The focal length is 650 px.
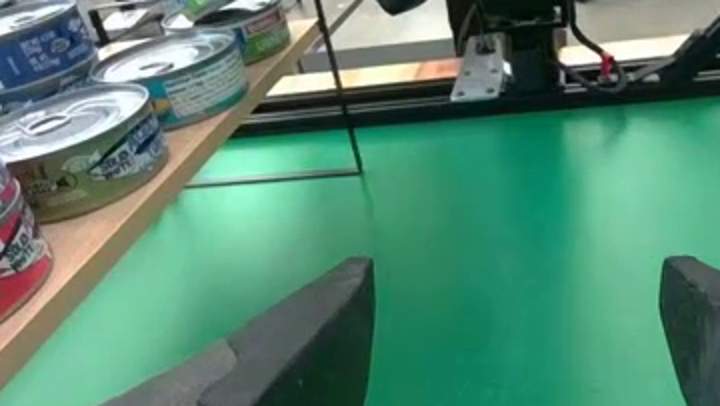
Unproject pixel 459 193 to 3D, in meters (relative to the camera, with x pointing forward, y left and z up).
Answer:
(0.535, -0.083, 0.008)

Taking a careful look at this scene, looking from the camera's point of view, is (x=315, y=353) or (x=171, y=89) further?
(x=171, y=89)

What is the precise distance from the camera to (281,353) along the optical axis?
0.074m

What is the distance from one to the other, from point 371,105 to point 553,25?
0.686 ft

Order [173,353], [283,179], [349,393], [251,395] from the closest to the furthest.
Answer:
[251,395] → [349,393] → [173,353] → [283,179]

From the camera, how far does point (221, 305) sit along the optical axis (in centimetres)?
48.5

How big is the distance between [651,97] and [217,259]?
1.375 feet

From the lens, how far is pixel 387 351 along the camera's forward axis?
40.4 centimetres

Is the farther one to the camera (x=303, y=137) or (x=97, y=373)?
(x=303, y=137)

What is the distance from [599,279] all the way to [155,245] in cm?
36.9

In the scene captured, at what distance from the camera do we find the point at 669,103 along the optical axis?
574 mm

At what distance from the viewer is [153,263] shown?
1.825 ft

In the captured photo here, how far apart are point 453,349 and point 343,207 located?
20.2cm

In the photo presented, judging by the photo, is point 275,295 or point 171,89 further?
point 275,295

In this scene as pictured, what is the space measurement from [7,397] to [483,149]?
40.0 centimetres

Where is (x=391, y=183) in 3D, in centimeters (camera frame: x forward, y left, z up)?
(57.5, -2.9, 1.8)

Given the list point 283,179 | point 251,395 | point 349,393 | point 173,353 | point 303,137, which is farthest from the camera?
point 303,137

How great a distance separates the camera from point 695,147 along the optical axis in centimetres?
50.3

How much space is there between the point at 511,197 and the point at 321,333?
449mm

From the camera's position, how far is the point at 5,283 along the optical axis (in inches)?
10.00

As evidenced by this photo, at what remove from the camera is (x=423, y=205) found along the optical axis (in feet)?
1.750

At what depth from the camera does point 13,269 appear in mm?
258

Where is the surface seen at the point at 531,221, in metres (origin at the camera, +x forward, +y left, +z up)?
(0.478, -0.129, -0.014)
